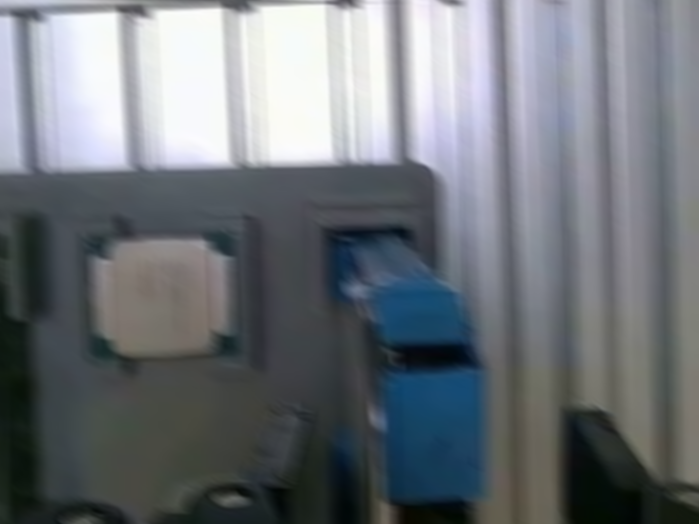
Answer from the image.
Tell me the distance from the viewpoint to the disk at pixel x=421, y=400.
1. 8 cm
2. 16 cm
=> 2
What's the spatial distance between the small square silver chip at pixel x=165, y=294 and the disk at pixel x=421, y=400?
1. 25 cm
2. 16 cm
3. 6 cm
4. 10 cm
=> 2
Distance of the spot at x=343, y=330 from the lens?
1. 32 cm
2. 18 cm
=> 1
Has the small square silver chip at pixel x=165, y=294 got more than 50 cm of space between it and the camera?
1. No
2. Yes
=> 1
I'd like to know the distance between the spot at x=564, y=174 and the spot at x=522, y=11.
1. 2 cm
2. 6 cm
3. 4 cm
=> 2
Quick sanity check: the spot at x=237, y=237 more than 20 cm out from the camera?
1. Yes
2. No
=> 1
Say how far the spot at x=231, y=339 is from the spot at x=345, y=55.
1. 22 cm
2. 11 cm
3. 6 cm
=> 2
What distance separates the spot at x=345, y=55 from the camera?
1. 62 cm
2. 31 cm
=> 2
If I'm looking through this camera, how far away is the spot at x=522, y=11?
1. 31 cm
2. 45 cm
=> 1
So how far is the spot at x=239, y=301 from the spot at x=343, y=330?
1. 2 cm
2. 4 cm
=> 2
